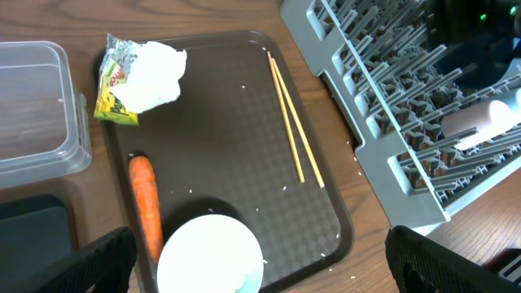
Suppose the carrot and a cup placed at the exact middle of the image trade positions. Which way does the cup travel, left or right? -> left
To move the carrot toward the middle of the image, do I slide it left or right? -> right
